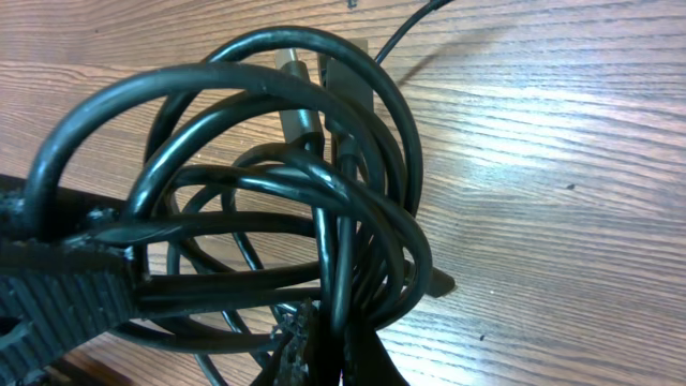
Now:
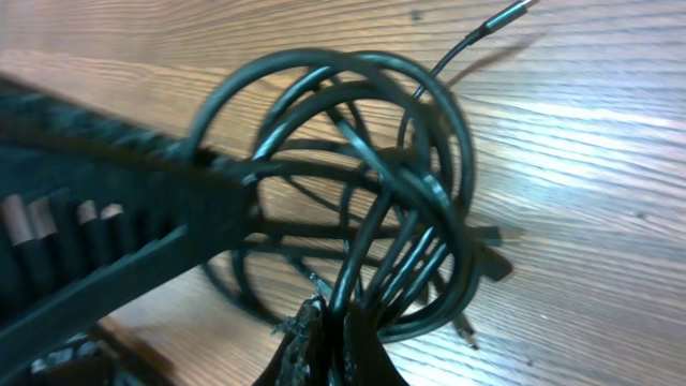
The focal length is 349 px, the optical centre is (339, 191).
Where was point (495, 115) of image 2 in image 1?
[434, 99]
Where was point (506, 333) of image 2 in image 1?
[459, 312]
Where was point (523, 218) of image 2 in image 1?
[467, 198]
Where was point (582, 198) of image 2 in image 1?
[519, 175]
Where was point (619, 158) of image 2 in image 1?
[548, 133]
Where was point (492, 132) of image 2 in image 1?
[432, 116]
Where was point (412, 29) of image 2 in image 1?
[348, 17]
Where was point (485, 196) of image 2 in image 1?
[430, 180]
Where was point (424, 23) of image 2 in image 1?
[360, 10]
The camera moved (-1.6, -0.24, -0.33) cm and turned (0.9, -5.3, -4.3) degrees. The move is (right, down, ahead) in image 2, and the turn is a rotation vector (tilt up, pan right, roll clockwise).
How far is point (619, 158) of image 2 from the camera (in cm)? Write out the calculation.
Match in image 1: (548, 133)
Lens distortion: small
Corrected for the turn = (548, 133) rotated by (-0.9, 5.3, 4.3) degrees = (598, 153)
Disparity in x = 598 - 619 = -21 px
Pixels from centre = 598 - 339 = 259 px
Depth = (focal length × move right - pixels from centre × move ahead) / disparity = (349 × (-1.6) - 259 × (-0.33)) / (-21) = (-558.4 - (-85.47)) / (-21) = -472.93 / (-21) = 22.5 cm
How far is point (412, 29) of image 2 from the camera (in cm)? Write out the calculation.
Match in image 1: (348, 17)
Lens distortion: small
Corrected for the turn = (348, 17) rotated by (-0.9, 5.3, 4.3) degrees = (393, 25)
Disparity in x = 393 - 412 = -19 px
Pixels from centre = 393 - 339 = 54 px
Depth = (focal length × move right - pixels from centre × move ahead) / disparity = (349 × (-1.6) - 54 × (-0.33)) / (-19) = (-558.4 - (-17.82)) / (-19) = -540.58 / (-19) = 28.5 cm
